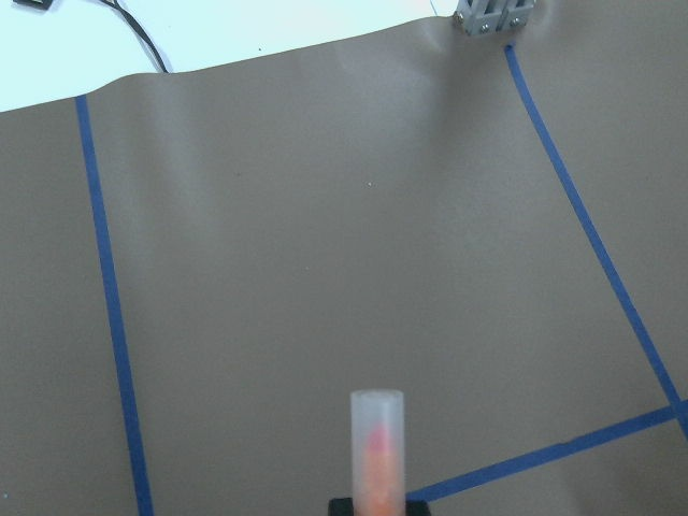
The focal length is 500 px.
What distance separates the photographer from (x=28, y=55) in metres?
0.595

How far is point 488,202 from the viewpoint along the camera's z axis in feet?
1.432

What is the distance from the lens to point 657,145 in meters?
0.461

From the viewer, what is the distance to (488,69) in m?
0.480

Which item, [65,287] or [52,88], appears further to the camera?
[52,88]

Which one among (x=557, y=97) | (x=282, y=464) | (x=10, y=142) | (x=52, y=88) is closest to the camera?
(x=282, y=464)

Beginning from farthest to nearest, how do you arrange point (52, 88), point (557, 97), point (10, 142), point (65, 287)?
point (52, 88) > point (557, 97) > point (10, 142) > point (65, 287)

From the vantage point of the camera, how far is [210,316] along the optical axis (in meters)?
0.396

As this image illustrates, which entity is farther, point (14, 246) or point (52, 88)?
point (52, 88)

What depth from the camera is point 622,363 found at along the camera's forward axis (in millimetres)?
396

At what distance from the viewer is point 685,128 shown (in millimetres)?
469

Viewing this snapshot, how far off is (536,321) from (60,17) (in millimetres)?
650

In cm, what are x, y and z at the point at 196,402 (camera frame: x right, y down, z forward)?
(-11.1, 10.7, 37.6)

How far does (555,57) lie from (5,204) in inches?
20.46

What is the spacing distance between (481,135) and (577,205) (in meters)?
0.105

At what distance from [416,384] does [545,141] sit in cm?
25.3

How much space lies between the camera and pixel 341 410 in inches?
14.86

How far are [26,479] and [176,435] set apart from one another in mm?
108

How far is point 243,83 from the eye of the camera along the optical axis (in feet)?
1.527

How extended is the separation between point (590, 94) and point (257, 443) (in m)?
0.434

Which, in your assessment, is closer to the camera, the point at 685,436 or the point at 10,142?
the point at 685,436

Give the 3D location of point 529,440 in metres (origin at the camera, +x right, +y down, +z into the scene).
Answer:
(0.139, 0.135, 0.375)

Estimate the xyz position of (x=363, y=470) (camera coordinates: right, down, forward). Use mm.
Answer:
(6, 61, 144)
